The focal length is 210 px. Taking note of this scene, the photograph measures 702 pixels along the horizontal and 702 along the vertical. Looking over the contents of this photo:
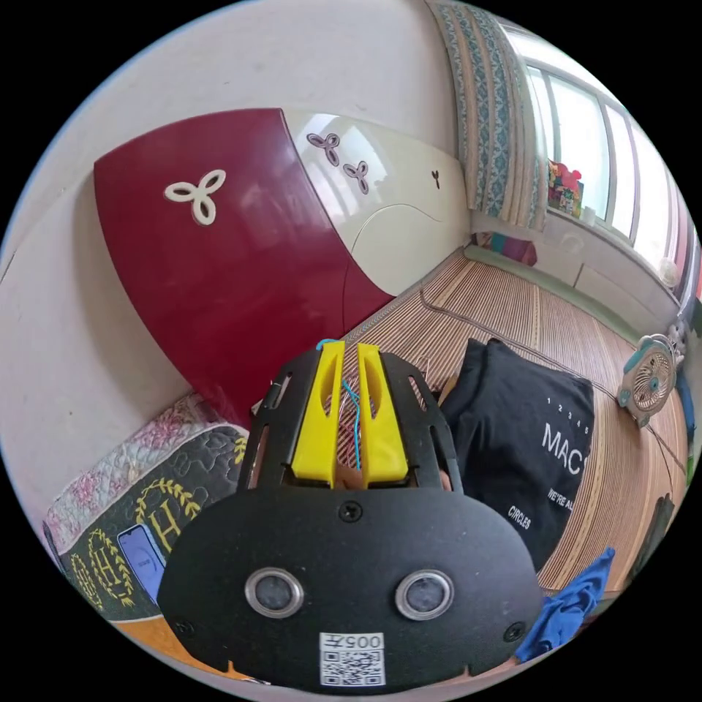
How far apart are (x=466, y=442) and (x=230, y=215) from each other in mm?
550

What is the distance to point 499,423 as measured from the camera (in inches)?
9.95

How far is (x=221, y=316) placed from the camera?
34.8cm

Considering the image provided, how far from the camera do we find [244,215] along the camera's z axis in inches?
12.08

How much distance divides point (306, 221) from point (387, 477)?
19.72 inches

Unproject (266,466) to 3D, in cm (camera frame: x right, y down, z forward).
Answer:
(-3.0, 3.9, 6.1)

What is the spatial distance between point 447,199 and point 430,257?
0.410m

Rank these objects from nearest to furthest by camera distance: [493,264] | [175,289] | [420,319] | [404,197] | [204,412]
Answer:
[175,289]
[204,412]
[404,197]
[420,319]
[493,264]

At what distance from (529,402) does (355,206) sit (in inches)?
24.15

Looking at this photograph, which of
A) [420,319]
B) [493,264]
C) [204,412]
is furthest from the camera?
[493,264]

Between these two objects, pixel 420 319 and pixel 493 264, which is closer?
pixel 420 319

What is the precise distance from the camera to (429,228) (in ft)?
2.657

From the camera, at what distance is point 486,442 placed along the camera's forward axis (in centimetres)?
24.2

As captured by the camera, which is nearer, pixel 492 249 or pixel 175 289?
pixel 175 289

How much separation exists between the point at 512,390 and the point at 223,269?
57.1 cm

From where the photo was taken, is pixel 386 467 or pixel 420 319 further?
pixel 420 319

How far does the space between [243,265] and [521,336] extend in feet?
3.248

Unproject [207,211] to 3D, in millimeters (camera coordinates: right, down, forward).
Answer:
(-259, -251, 255)

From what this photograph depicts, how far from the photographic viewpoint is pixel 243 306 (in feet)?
1.230

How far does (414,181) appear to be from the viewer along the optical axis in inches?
24.87

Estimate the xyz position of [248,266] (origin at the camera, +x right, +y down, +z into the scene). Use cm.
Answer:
(-20.7, -17.3, 35.5)

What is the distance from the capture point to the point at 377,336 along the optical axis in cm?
74.1

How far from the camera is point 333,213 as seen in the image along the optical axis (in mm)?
445
